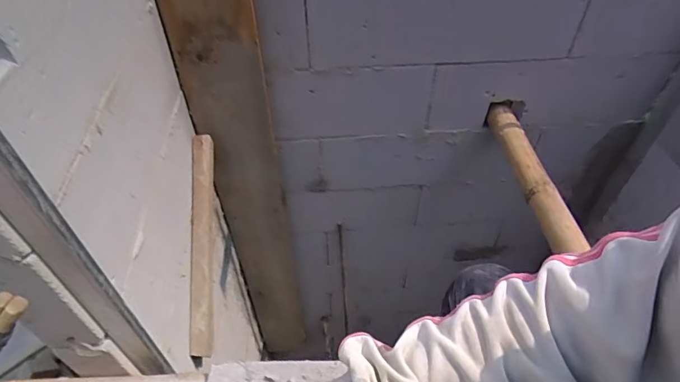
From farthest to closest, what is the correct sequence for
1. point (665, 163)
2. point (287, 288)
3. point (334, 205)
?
point (287, 288)
point (334, 205)
point (665, 163)

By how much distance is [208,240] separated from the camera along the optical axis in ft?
3.34

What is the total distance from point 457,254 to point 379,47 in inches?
35.59

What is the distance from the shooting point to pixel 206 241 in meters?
1.01

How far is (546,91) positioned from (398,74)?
39.5 centimetres

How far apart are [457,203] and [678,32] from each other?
27.17 inches

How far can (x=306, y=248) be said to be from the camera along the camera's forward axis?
4.987 ft

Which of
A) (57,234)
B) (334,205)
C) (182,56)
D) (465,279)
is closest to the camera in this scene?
(57,234)

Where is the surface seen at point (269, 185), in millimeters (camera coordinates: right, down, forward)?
(-198, -15, 1239)

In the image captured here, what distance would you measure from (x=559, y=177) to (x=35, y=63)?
1305 mm

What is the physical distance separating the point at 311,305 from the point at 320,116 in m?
0.97

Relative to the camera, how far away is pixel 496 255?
1.59 meters

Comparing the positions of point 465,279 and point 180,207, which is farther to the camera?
point 180,207

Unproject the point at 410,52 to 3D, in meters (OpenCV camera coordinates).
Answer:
(0.158, -0.309, 0.987)

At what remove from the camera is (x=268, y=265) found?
1546 millimetres

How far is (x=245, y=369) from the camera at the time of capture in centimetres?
62.6

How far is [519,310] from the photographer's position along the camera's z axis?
0.31 metres

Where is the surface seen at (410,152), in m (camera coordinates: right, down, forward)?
(0.195, -0.106, 1.218)

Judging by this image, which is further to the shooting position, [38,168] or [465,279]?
[465,279]

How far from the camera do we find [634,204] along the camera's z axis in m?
1.19

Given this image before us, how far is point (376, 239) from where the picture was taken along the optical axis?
1.53m

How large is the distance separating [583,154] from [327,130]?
0.75 m

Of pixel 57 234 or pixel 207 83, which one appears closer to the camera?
pixel 57 234
